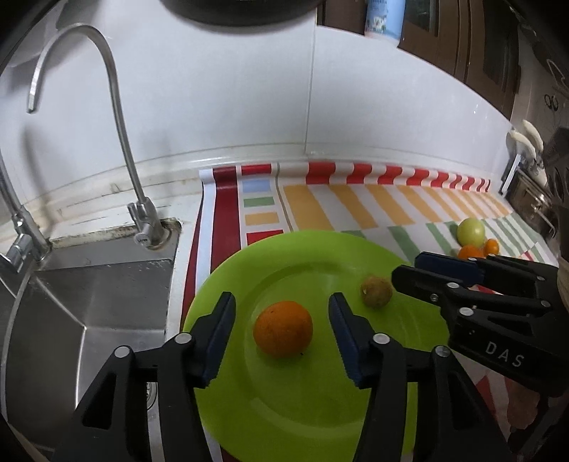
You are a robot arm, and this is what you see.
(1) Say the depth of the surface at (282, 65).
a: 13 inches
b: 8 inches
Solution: b
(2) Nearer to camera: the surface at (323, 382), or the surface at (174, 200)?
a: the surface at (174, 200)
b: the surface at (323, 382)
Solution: b
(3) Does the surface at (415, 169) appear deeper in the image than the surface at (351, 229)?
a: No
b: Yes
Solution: b
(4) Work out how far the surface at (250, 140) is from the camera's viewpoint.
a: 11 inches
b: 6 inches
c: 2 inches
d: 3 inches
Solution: a
